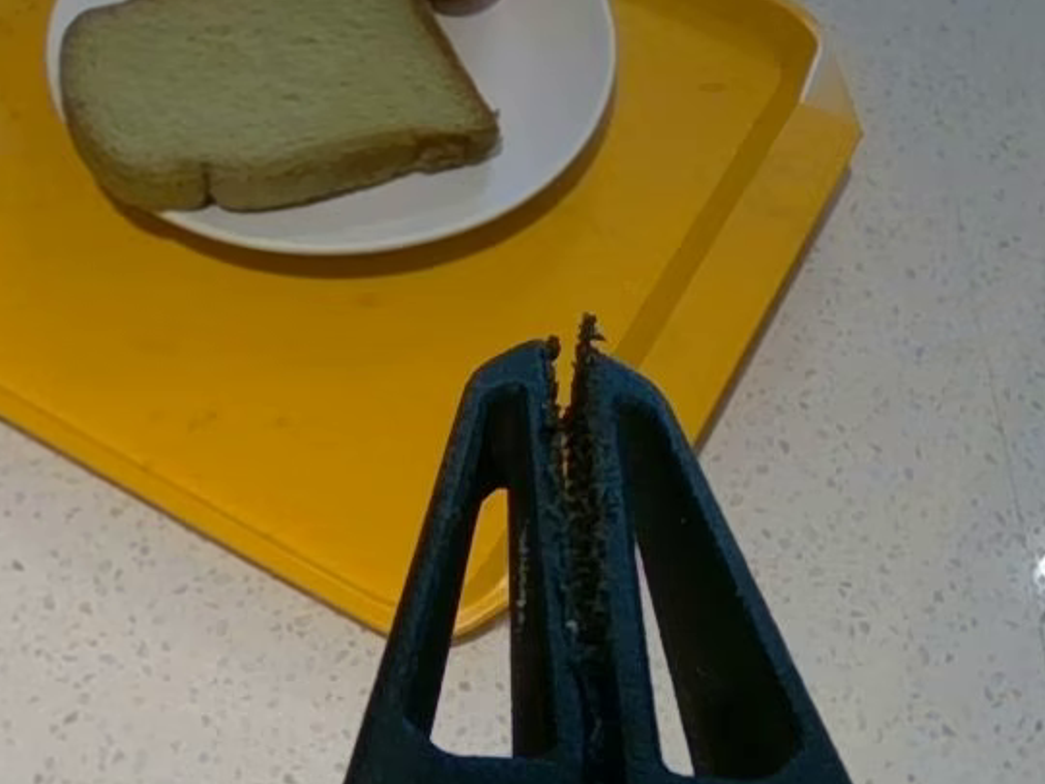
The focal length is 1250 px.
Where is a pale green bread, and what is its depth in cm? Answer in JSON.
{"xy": [266, 84], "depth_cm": 42.8}
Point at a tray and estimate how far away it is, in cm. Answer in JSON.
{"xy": [240, 374], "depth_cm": 40.0}
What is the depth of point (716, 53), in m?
0.483
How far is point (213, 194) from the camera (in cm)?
40.8
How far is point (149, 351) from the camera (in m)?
0.402
